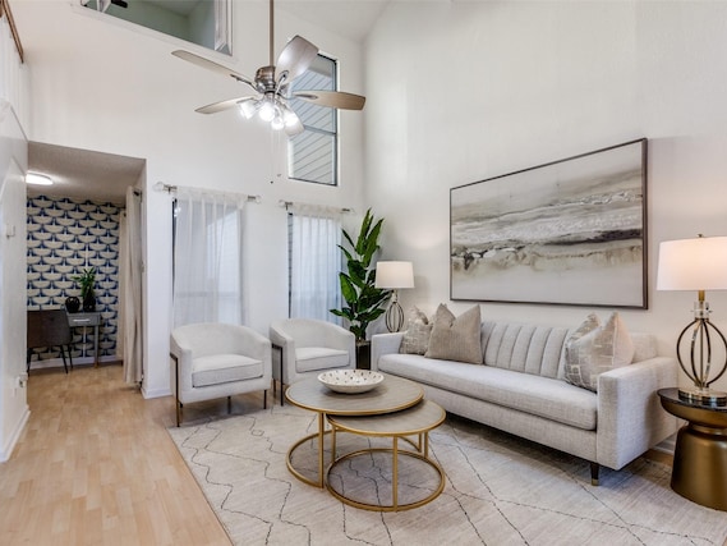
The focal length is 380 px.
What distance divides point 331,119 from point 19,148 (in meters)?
3.54

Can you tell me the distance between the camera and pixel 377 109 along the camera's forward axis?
209 inches

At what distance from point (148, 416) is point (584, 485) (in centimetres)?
343

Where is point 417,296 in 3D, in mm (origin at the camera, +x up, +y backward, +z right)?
(-279, -4631, 655)

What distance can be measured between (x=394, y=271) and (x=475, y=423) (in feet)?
5.78

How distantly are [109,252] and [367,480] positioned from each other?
5520 millimetres

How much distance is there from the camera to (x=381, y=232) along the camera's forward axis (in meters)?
5.19

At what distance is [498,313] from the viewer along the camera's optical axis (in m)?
3.68

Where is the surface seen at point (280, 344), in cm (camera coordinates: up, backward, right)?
(-72, -384, -83)

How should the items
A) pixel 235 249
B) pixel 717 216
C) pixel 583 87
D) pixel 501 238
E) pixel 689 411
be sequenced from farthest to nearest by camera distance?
pixel 235 249 > pixel 501 238 > pixel 583 87 > pixel 717 216 > pixel 689 411

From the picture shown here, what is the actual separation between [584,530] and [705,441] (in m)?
0.87

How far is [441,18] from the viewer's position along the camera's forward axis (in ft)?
14.0

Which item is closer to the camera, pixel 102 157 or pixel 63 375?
pixel 102 157

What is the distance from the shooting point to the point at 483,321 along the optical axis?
369 centimetres

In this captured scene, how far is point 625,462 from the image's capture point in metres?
2.12

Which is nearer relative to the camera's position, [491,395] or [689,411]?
[689,411]

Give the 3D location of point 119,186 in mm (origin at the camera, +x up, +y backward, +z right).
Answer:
(1119, -4955, -3139)

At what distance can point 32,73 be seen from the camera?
3410mm

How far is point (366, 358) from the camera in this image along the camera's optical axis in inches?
188

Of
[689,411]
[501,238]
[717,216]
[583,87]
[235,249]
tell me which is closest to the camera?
[689,411]

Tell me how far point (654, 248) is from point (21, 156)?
16.0 ft

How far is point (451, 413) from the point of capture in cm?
322

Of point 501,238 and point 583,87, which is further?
point 501,238
